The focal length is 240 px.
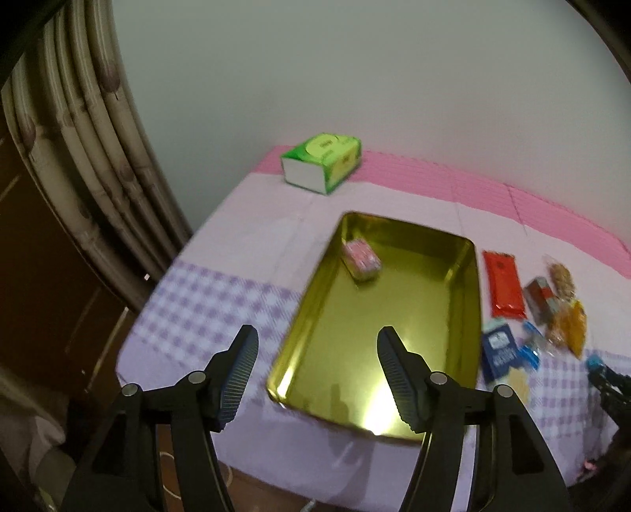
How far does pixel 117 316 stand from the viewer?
80.4 cm

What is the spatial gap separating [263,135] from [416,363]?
62.4cm

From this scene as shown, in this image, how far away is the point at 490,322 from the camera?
0.775 feet

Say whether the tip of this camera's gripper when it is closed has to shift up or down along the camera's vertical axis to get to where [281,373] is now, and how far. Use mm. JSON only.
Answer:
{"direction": "down", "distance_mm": 64}

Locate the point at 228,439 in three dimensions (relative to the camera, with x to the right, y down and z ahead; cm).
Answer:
(-8.7, 17.1, 18.4)

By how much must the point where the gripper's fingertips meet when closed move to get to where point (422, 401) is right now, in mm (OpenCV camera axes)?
(35, 9, -66)

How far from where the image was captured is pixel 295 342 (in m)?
0.23

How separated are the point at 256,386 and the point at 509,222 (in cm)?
48.5

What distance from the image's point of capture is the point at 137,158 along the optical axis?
0.62 meters

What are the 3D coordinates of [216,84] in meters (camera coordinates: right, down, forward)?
(-0.254, -0.461, 0.445)

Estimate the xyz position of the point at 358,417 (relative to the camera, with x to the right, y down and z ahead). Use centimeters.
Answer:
(3.9, 14.2, 19.4)

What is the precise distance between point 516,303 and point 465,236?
135 millimetres

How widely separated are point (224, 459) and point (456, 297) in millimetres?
317

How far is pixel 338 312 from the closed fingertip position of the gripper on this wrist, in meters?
0.14

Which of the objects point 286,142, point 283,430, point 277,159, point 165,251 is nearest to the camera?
point 283,430

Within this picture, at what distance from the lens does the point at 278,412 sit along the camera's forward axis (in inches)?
7.96

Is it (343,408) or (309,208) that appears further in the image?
(309,208)

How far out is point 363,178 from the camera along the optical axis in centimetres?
43.2

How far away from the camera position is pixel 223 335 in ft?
0.84

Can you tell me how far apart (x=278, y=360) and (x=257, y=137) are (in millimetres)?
569

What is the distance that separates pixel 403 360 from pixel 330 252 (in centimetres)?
20.0

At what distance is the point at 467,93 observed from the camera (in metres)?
0.31

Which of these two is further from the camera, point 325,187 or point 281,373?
point 325,187

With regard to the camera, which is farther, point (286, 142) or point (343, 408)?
point (286, 142)

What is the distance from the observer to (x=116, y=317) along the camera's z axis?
0.80 m

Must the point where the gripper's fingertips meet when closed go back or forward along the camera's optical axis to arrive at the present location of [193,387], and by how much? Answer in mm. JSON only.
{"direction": "back", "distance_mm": 63}

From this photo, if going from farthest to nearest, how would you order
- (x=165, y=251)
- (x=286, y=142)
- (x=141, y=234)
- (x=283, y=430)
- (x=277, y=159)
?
1. (x=165, y=251)
2. (x=141, y=234)
3. (x=286, y=142)
4. (x=277, y=159)
5. (x=283, y=430)
